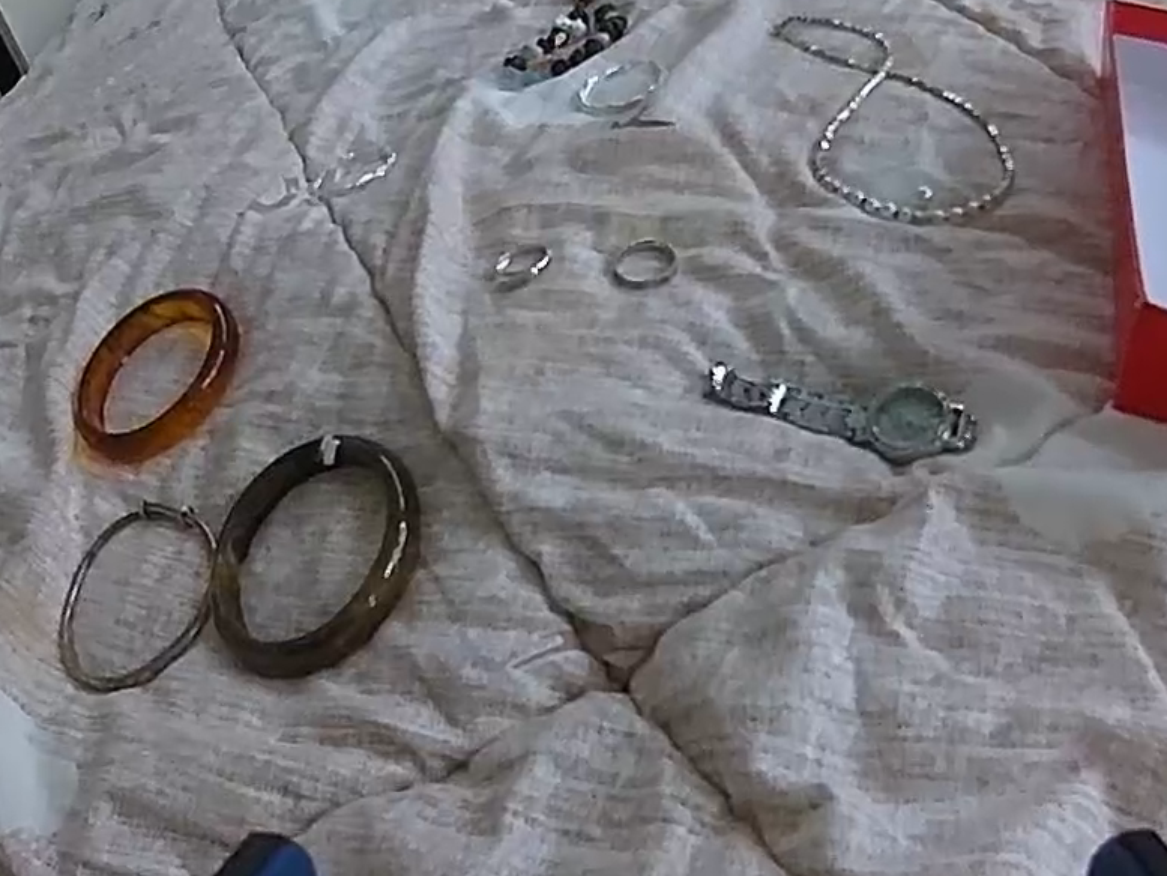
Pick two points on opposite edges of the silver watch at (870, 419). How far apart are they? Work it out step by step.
Real size ≈ 6.5 cm
Edges: (729, 406), (975, 429)
Size in the image = √((975 - 729)² + (429 - 406)²) = 247 px
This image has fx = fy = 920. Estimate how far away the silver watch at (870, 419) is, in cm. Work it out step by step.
Distance = focal length · real size / size in the image = 920 · 6.5 / 247 = 24.2 cm
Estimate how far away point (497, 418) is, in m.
0.25
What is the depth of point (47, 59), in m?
0.69
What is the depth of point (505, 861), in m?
0.18
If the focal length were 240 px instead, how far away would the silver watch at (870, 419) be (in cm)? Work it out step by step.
Distance = focal length · real size / size in the image = 240 · 6.5 / 247 = 6.3 cm
